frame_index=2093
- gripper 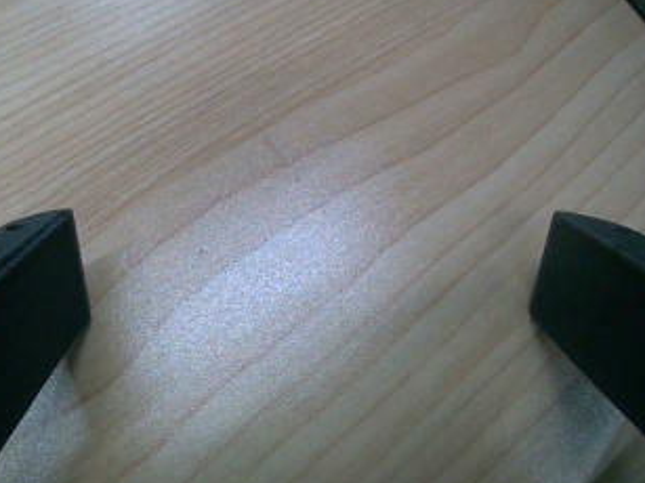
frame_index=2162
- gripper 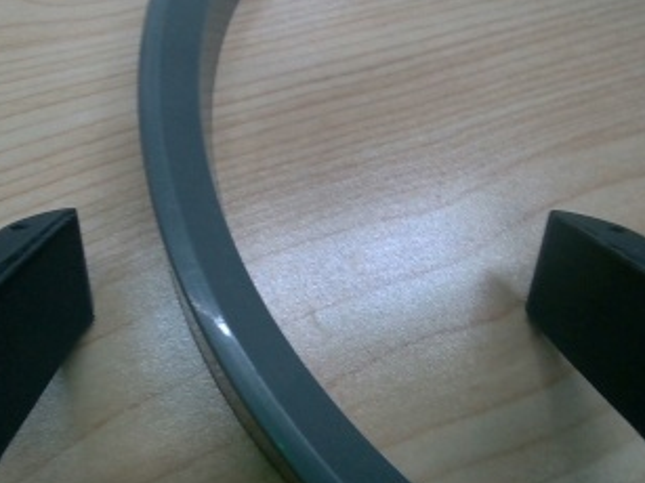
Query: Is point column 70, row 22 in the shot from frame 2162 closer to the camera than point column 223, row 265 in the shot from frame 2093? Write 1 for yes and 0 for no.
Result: 0
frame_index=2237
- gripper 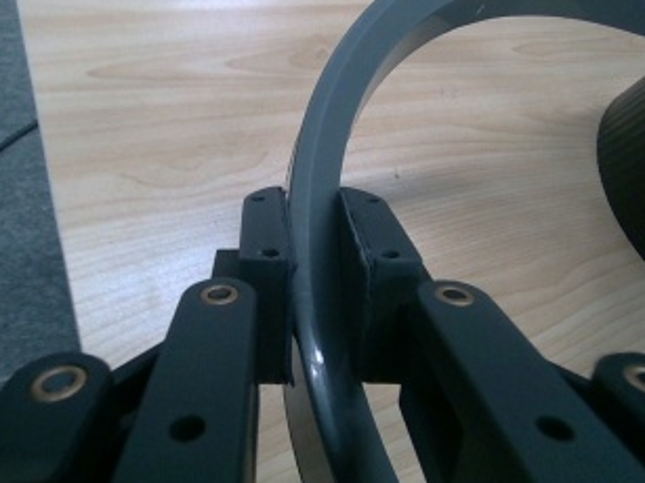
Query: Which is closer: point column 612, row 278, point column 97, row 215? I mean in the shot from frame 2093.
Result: point column 612, row 278
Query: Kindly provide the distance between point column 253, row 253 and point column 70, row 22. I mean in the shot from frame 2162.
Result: around 0.087 m
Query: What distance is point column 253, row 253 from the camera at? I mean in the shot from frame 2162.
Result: around 0.100 m
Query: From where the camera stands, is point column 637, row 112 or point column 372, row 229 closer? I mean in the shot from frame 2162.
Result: point column 372, row 229
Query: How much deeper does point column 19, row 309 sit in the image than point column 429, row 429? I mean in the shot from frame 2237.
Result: around 0.641 m
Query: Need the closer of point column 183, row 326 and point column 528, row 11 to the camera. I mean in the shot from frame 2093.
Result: point column 183, row 326
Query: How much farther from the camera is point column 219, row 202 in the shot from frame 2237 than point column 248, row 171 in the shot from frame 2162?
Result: 0.121 m
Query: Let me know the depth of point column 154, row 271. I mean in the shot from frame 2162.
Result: around 0.096 m
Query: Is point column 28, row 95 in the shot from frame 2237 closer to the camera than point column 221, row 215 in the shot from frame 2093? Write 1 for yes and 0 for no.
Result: 0
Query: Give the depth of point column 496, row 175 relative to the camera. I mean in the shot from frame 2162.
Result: around 0.114 m
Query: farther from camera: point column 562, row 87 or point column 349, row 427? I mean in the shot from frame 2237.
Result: point column 562, row 87
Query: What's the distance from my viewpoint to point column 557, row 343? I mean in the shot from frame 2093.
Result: around 0.091 m
